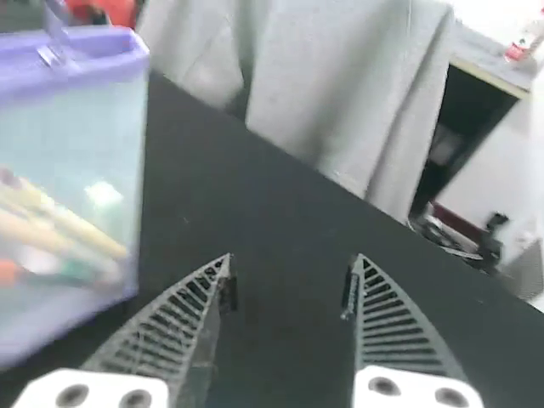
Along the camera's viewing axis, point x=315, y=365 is 34 centimeters out.
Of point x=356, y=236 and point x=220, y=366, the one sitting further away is point x=356, y=236.
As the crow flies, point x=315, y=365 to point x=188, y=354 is 28 centimeters.
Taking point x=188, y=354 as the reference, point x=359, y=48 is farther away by 48 centimeters.
